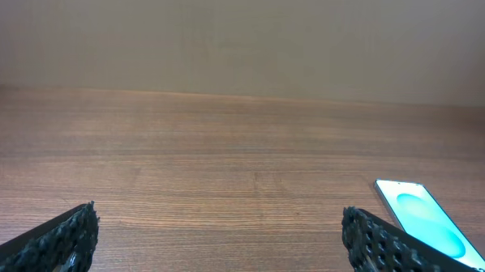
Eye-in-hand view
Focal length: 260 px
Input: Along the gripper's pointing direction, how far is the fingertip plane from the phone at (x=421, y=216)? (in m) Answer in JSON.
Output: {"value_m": 0.174}
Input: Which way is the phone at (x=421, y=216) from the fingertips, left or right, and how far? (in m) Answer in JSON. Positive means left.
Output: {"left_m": -0.246}
